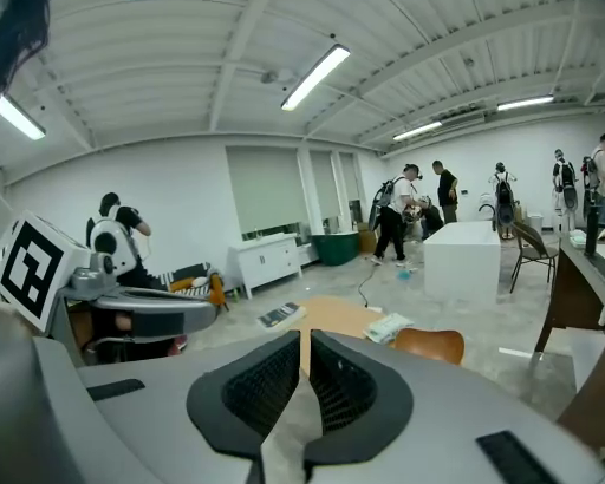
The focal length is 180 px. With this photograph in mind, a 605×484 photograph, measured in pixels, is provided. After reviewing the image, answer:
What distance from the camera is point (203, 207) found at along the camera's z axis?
2.634m

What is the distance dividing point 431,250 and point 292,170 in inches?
120.34

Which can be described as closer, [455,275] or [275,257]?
[455,275]

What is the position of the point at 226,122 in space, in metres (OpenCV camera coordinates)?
(-1.277, -2.013, 2.550)

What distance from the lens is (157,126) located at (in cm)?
199.3

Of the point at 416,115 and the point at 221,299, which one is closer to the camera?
the point at 221,299

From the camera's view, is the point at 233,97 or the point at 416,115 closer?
the point at 233,97

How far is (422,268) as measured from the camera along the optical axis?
7.697 ft

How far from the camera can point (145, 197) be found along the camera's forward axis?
2.127 meters

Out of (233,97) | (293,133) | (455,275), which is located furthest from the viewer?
(293,133)

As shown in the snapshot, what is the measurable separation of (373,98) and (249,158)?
8.224 ft

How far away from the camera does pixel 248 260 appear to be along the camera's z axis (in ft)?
8.255

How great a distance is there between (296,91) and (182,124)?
182.2 cm

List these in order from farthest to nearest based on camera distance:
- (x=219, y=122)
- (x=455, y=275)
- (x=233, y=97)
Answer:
(x=219, y=122) > (x=233, y=97) > (x=455, y=275)

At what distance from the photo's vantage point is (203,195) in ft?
8.619

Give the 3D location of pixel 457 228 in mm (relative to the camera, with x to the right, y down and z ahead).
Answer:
(2050, -189, 1915)

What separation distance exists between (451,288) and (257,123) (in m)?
3.750

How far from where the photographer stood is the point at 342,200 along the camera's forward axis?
4.396 metres

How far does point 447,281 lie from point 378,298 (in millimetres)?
754

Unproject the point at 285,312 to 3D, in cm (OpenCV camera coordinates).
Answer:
(-10.1, 41.5, 100.9)

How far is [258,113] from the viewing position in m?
2.585

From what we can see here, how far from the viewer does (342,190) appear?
4357 mm

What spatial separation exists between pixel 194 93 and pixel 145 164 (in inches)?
50.19
